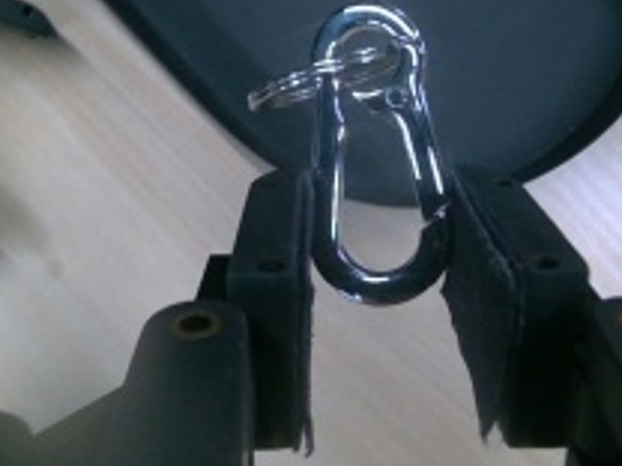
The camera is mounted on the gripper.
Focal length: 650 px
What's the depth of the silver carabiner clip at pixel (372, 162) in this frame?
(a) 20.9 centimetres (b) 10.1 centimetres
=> (a)
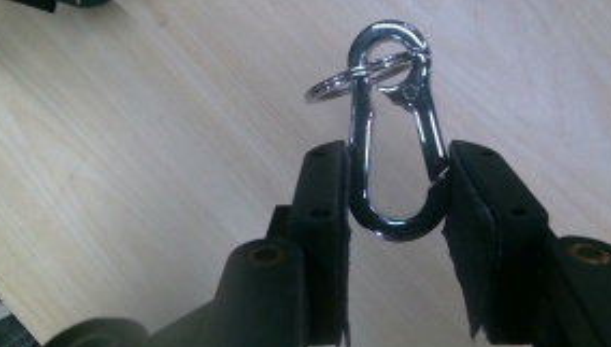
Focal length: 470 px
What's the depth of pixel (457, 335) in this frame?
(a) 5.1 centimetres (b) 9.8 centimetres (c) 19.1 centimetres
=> (c)
